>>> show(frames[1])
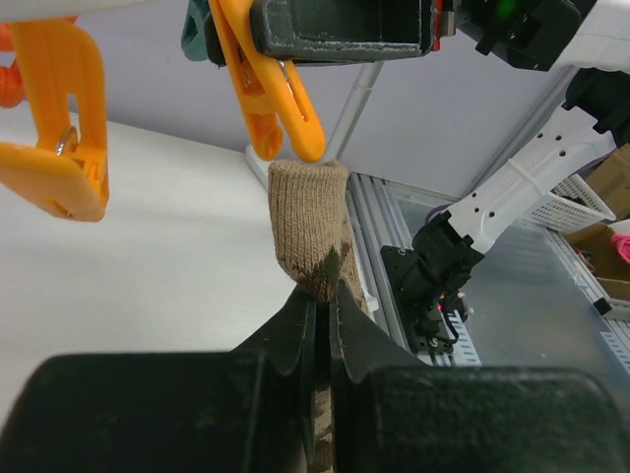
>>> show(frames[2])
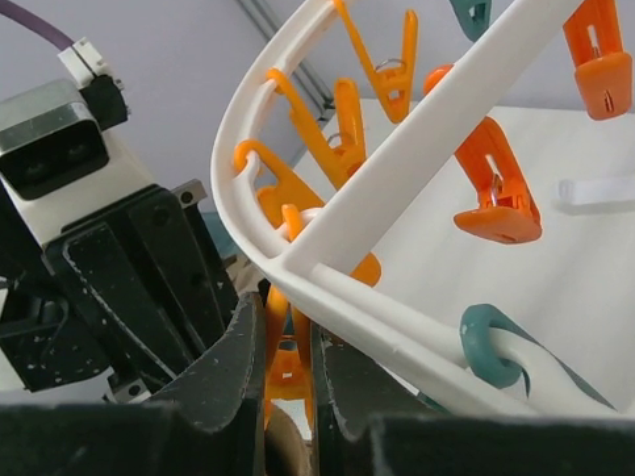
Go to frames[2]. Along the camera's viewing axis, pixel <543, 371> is 0.094 m out.
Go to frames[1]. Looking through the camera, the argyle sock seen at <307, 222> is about 0.112 m away.
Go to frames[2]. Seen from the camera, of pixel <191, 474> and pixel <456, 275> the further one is pixel <456, 275>.
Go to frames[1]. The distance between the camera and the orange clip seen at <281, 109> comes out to 0.121 m.
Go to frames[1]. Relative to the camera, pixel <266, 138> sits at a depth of 0.132 m.
